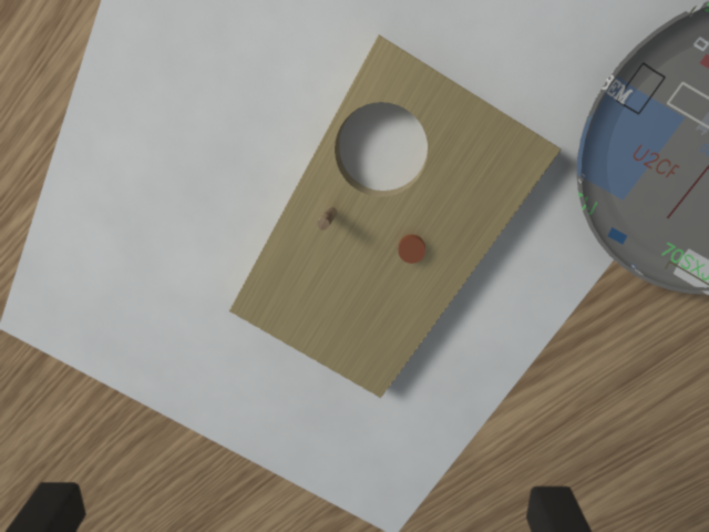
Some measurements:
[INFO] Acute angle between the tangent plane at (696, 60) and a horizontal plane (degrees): 0
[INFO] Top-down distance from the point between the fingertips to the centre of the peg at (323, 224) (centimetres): 3
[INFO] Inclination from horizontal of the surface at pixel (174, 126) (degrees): 0
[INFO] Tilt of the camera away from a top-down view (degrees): 21
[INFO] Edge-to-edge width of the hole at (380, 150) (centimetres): 5
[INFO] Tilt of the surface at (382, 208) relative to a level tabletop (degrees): 0
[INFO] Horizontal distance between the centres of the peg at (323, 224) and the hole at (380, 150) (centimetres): 4
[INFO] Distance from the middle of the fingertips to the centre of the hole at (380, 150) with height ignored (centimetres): 5
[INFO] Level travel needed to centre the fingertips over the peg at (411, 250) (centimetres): 2
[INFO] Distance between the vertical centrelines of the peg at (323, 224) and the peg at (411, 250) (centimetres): 5
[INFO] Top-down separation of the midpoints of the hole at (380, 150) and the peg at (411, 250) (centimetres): 6
